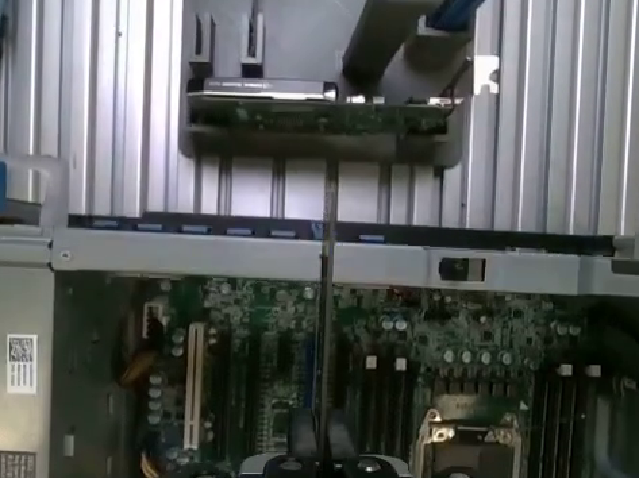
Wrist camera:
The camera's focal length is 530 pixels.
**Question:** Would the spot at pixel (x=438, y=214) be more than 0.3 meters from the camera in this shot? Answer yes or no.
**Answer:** yes

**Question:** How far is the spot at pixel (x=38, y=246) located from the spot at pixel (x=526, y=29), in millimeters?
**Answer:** around 375 millimeters

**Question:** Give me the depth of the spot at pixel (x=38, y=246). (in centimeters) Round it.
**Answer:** around 21 centimeters

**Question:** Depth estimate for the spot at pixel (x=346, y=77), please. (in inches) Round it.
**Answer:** around 15 inches

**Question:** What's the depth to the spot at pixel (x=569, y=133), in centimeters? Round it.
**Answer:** around 42 centimeters

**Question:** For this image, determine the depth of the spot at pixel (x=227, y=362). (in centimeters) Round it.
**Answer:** around 37 centimeters

